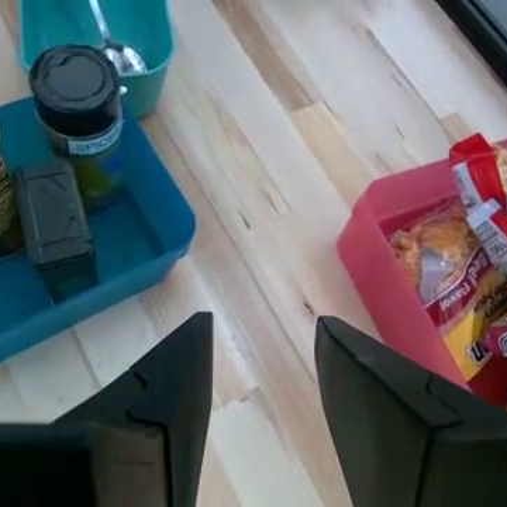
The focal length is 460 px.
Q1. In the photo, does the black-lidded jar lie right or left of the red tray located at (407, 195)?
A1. left

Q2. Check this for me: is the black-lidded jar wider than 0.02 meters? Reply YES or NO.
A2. YES.

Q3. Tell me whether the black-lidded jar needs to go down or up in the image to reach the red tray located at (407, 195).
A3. down

